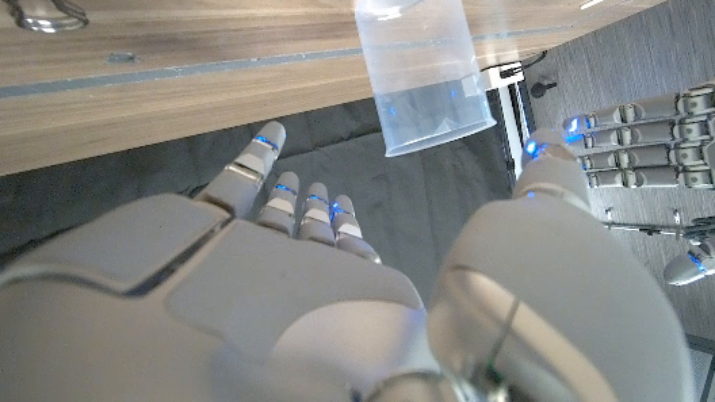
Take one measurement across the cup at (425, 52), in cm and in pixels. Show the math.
True span ≈ 6.6 cm
Edges: (367, 67), (472, 41)
Apparent span = √((472 - 367)² + (67 - 41)²) = 108 px
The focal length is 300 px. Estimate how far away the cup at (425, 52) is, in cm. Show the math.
Depth = focal length · true span / apparent span = 300 · 6.6 / 108 = 18.3 cm
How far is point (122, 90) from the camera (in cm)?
21.2
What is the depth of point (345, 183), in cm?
67.1
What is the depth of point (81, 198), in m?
0.43
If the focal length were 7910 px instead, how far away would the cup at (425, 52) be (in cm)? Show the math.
Depth = focal length · true span / apparent span = 7910 · 6.6 / 108 = 483.4 cm
